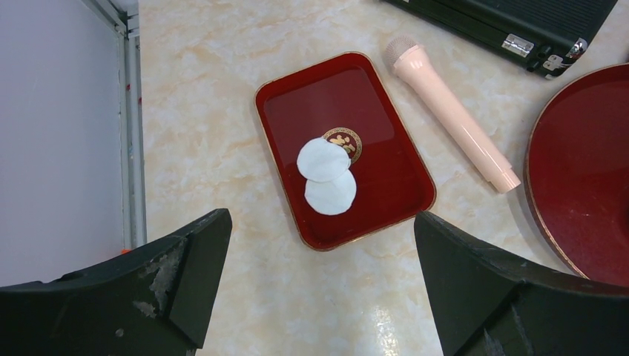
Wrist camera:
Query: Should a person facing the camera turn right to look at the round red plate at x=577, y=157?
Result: No.
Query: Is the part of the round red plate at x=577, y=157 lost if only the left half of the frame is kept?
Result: Yes.
